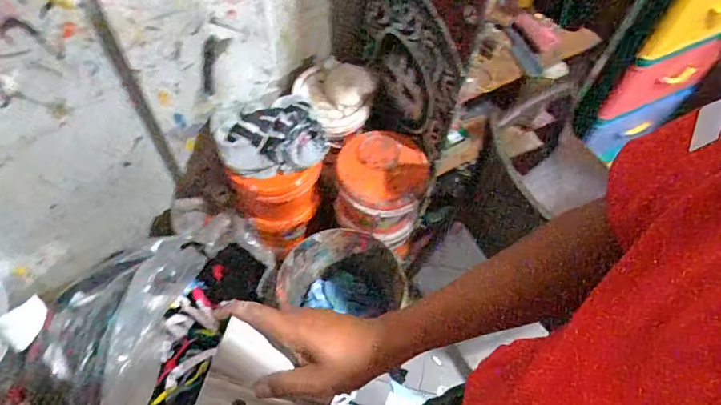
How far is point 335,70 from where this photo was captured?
1.166 metres

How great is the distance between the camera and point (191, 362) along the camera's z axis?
40.58 inches

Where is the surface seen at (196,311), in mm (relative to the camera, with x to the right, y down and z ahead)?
(-384, 256, 1104)

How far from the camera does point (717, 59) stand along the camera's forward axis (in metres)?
1.228

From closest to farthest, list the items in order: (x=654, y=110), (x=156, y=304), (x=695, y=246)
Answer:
(x=695, y=246)
(x=156, y=304)
(x=654, y=110)

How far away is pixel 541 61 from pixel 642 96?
402 millimetres

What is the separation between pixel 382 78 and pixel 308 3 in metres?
0.242

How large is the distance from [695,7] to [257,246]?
1.130 metres

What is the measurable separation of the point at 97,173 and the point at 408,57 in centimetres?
81.5

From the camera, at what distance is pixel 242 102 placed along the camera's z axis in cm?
116.1

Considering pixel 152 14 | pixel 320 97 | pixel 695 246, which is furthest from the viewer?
pixel 320 97

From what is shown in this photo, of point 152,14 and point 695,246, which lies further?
point 152,14

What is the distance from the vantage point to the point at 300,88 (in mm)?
1166

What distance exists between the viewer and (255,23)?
40.36 inches

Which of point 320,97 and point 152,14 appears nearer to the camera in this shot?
point 152,14

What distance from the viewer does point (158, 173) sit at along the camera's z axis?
1.250m

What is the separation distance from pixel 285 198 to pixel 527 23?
708mm

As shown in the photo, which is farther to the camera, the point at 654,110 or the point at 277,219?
the point at 654,110

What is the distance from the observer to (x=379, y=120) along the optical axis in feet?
4.009

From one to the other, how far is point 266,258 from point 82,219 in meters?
0.528

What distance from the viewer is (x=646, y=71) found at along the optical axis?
1.194m

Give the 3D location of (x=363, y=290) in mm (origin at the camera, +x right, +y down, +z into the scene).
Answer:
(8, 260, 1399)

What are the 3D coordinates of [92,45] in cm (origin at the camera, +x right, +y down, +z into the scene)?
(-51.5, -30.3, 90.6)
